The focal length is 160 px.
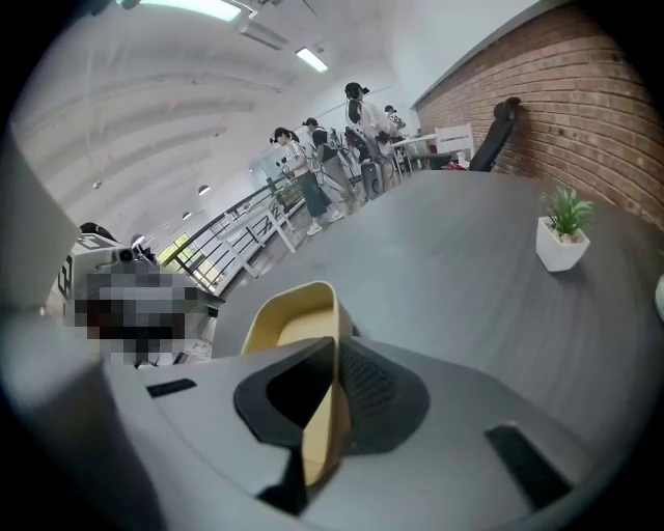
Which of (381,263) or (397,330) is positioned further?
(381,263)

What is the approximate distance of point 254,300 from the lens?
12.20 inches

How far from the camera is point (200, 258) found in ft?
8.183

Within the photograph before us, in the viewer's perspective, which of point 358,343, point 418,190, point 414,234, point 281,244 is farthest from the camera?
point 281,244

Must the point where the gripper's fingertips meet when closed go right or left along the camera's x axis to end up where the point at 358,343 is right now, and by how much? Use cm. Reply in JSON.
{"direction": "right", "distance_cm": 2.0}

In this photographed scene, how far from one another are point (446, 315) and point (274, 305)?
0.643 ft

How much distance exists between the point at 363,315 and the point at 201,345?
1349 millimetres

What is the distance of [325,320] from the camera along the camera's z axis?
0.567 ft

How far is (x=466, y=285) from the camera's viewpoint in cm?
14.9

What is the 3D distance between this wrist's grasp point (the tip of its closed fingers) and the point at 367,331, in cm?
7.6

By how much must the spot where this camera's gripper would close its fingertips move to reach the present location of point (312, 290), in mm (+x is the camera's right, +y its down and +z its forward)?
(-21, -20, 66)

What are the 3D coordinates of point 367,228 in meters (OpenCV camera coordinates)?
(0.066, -0.072, 0.339)

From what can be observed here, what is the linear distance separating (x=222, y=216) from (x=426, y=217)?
10.826 ft

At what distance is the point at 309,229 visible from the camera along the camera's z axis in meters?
2.680

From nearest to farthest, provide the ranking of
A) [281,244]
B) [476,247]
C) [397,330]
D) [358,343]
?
[358,343]
[397,330]
[476,247]
[281,244]

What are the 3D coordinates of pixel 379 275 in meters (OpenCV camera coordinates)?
(0.060, 0.021, 0.222)

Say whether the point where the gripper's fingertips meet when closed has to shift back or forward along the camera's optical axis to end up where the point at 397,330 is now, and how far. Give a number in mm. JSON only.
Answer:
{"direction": "forward", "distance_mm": 45}

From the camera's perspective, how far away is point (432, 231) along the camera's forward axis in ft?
0.791

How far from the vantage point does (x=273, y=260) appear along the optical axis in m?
2.365

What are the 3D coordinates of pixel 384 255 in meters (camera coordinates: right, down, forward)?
(0.076, -0.009, 0.249)

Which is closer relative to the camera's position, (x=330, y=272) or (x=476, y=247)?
(x=476, y=247)

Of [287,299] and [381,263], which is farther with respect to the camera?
[381,263]

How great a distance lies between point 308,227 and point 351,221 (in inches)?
98.35

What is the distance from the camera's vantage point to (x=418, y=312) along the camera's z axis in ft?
0.509

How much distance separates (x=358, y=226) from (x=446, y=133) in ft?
5.422

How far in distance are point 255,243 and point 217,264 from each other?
91.1 cm

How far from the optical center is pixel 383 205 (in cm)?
39.6
